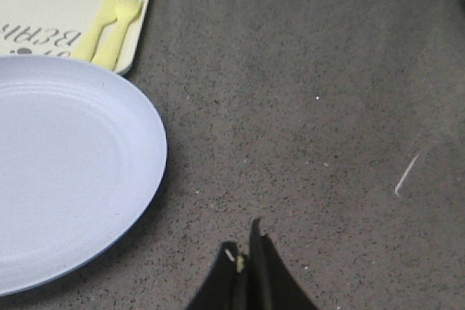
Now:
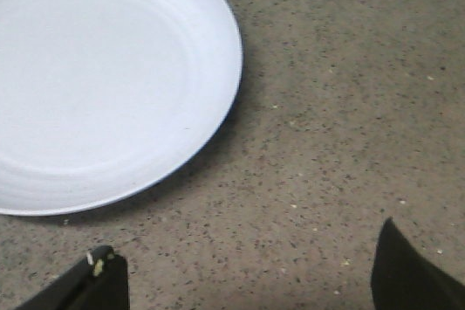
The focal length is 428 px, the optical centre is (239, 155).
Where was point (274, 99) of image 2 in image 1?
[197, 185]
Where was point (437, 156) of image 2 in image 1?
[334, 228]
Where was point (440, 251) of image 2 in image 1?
[338, 307]
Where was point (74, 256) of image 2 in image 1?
out of view
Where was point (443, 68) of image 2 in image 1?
[336, 156]
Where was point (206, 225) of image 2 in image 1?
[132, 301]
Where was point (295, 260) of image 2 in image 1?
out of view
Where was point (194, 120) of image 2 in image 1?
[124, 207]
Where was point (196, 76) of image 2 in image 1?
[127, 169]
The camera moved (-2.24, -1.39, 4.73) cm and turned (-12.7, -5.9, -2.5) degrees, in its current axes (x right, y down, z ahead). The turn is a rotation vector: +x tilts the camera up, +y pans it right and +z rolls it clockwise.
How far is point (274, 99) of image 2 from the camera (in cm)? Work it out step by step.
Match in image 1: (197, 185)
Lens distortion: small
Without the rotation = (197, 185) rotated by (12.7, 5.9, 2.5) degrees = (242, 89)
Shift in x = 242 − 274 = -32 px
Pixels from centre = 242 − 239 = 3 px
Depth = (focal length × move right − pixels from centre × move ahead) ÷ shift = (428 × (-2.24) − 3 × 4.73) ÷ (-32) = (-958.72 − 14.19) ÷ (-32) = -972.91 ÷ (-32) = 30.4 cm
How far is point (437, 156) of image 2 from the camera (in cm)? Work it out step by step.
Match in image 1: (334, 228)
Lens distortion: small
Without the rotation = (334, 228) rotated by (12.7, 5.9, 2.5) degrees = (379, 138)
Shift in x = 379 − 437 = -58 px
Pixels from centre = 379 − 239 = 140 px
Depth = (focal length × move right − pixels from centre × move ahead) ÷ shift = (428 × (-2.24) − 140 × 4.73) ÷ (-58) = (-958.72 − 662.2) ÷ (-58) = -1620.92 ÷ (-58) = 27.9 cm
